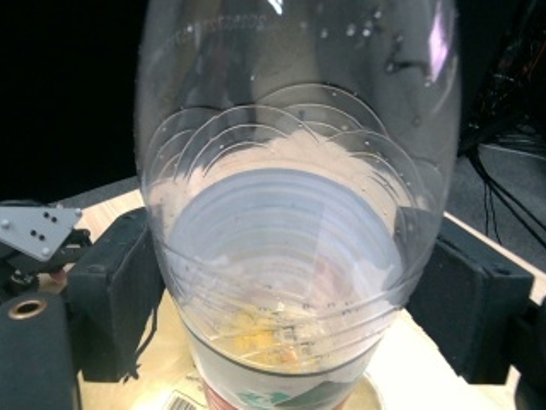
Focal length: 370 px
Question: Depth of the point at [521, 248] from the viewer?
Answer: Around 1.33 meters

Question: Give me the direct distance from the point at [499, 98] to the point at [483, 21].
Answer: Around 0.53 meters

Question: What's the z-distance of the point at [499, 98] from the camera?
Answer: Around 1.78 meters

